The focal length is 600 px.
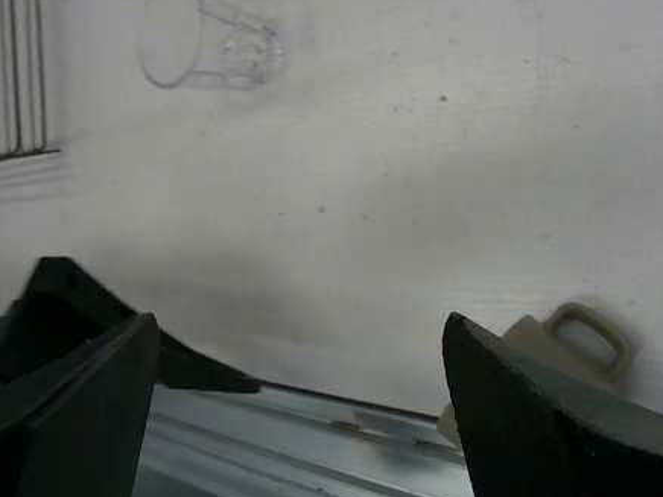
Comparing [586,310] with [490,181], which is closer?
[586,310]

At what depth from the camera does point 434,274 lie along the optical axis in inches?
12.74

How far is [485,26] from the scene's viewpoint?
0.30 metres

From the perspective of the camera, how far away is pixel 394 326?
341mm

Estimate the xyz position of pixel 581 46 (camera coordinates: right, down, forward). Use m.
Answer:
(0.112, -0.090, 0.271)

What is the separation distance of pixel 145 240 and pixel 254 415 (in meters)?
0.17

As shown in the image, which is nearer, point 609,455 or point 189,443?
point 609,455

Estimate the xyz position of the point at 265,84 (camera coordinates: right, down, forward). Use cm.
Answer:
(-4.4, -10.8, 39.2)

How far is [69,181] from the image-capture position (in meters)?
0.56

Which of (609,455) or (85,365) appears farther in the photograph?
(85,365)

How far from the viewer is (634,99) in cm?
25.9

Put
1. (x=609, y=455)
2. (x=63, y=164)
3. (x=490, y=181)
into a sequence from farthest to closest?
(x=63, y=164)
(x=490, y=181)
(x=609, y=455)

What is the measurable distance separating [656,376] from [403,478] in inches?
5.79

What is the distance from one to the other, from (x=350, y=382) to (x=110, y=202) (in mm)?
282

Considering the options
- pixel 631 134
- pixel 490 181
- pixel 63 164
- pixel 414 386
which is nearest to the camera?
pixel 631 134

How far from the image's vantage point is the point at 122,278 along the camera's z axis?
1.674 ft

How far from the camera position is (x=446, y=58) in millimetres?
312

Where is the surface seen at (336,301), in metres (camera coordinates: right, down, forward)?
(0.003, 0.032, 0.366)

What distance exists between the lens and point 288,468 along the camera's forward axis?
1.300ft

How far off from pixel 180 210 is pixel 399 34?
0.711 ft

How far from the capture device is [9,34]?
0.62 meters

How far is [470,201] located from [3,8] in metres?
0.58

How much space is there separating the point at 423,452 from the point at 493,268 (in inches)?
4.36
